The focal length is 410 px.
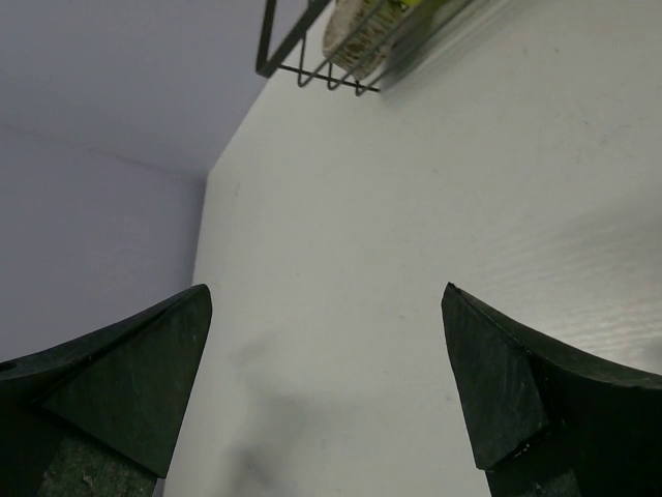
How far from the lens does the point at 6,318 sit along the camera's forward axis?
0.728 m

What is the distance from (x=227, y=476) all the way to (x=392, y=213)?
38.4 cm

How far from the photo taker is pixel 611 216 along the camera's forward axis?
0.185m

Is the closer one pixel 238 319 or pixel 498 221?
pixel 498 221

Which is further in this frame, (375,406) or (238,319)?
(238,319)

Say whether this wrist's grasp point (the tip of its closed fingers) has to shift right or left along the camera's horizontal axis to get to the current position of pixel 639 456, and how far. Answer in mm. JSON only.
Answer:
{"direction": "right", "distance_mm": 47}

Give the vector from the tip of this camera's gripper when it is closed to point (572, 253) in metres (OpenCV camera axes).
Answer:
(0.119, -0.015, 0.048)

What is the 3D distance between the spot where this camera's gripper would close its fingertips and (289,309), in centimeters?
29.9

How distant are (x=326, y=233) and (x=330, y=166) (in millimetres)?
77

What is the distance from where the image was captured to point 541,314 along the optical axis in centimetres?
20.3

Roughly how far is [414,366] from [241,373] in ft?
1.022

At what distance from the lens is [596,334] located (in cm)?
18.0

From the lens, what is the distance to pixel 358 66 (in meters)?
0.350

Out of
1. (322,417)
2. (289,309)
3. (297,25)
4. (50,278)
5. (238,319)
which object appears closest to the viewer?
(297,25)

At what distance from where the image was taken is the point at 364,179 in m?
0.369

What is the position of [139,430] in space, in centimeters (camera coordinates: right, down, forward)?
(-4.9, 4.5, 9.9)

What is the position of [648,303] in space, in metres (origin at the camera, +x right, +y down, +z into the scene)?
(0.127, 0.024, 0.166)

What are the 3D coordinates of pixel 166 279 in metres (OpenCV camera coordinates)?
(-0.388, 0.073, 0.908)

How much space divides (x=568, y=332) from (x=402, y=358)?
11.5 cm

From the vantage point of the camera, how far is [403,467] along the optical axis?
0.256 meters

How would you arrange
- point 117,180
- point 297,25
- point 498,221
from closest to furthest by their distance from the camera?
point 498,221, point 297,25, point 117,180

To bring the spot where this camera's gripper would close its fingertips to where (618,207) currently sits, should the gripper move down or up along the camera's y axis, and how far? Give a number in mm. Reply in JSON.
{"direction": "up", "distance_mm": 36}

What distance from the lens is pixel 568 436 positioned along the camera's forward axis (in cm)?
6.8

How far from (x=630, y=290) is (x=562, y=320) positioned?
32 mm

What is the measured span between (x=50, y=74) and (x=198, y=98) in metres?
0.252

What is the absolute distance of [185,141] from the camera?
0.891 metres

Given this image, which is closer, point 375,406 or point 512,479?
point 512,479
